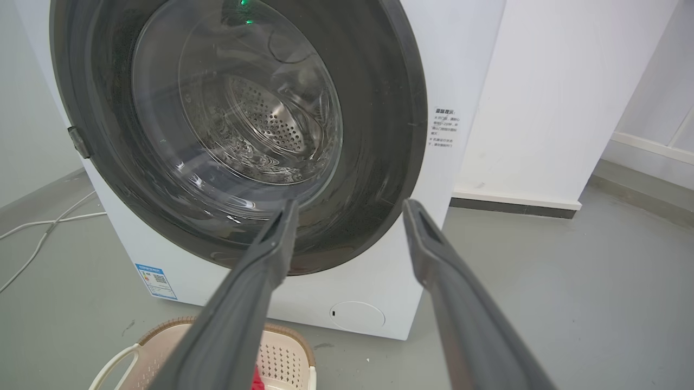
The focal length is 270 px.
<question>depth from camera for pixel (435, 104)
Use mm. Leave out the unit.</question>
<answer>308</answer>
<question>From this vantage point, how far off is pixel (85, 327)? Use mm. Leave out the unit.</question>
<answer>610</answer>
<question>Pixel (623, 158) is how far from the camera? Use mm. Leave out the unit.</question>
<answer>1173</answer>
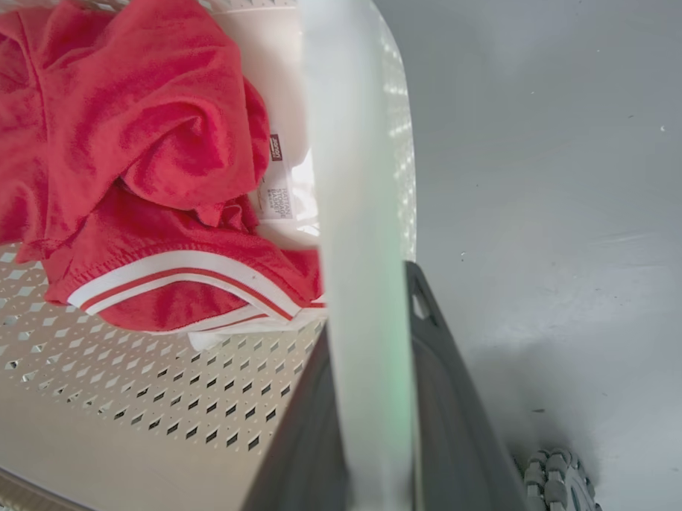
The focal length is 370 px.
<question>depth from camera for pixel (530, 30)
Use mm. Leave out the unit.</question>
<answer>274</answer>
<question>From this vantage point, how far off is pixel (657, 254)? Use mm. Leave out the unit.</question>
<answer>294</answer>
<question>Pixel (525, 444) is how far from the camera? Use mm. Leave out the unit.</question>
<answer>427</answer>
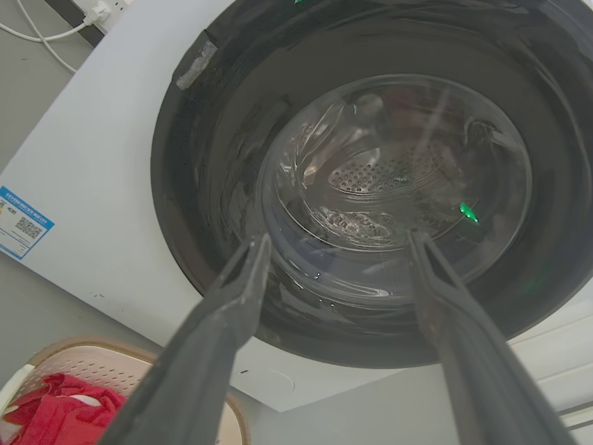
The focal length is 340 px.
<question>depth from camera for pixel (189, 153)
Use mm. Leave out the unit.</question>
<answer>348</answer>
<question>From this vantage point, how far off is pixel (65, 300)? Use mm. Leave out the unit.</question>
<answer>572</answer>
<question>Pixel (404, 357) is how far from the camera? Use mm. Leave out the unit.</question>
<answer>473</answer>
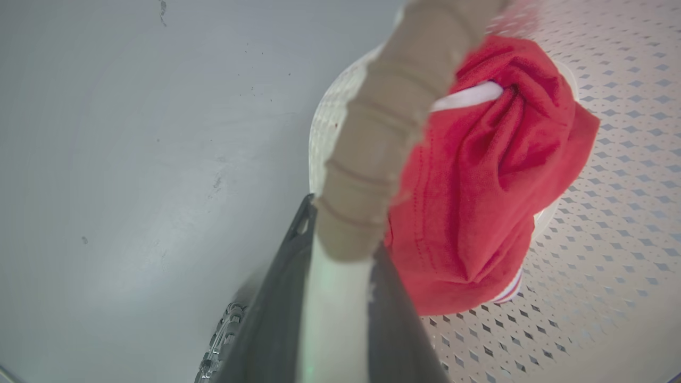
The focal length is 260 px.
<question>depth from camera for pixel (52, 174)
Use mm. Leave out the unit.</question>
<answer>399</answer>
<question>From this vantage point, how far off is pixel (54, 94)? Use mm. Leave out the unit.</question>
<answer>378</answer>
